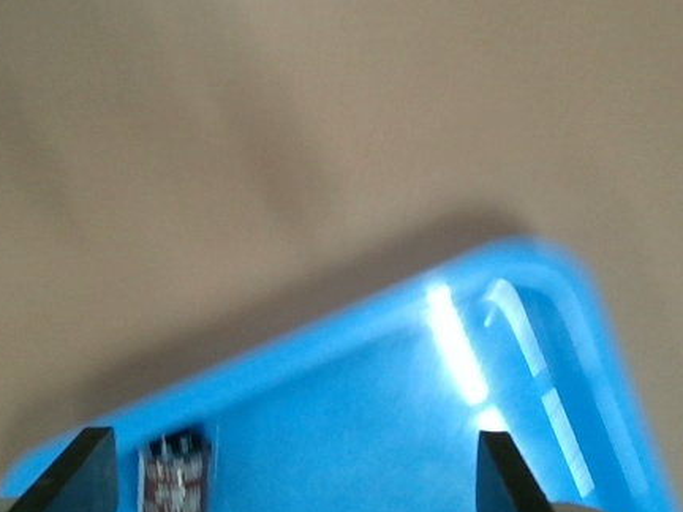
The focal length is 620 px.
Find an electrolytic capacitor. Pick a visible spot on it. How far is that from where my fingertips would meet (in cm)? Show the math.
Where the fingertips would meet: pixel (297, 464), depth ≈ 16.4 cm
Electrolytic capacitor: pixel (174, 495), depth ≈ 24.5 cm
Ahead = object depth - fingertip depth = 24.5 - 16.4 = 8.1 cm
Right of the fingertips ≈ -5.4 cm
Down from the fingertips ≈ 4.3 cm
Total distance = √(ahead² + right² + down²) = √(8.1² + (-5.4)² + 4.3²) = 10.6 cm
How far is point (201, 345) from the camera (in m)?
0.268
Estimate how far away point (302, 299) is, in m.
0.267
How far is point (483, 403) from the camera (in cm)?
27.3
